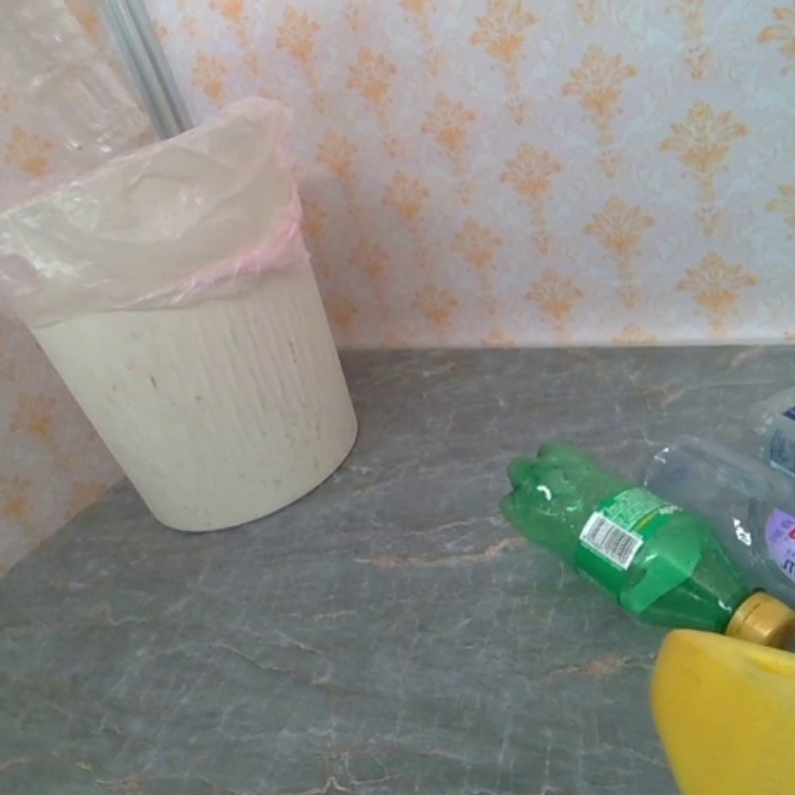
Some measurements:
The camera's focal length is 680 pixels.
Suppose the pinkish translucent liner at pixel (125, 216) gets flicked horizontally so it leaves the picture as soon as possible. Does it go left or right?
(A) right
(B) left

B

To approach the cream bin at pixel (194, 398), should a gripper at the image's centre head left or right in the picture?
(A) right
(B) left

B

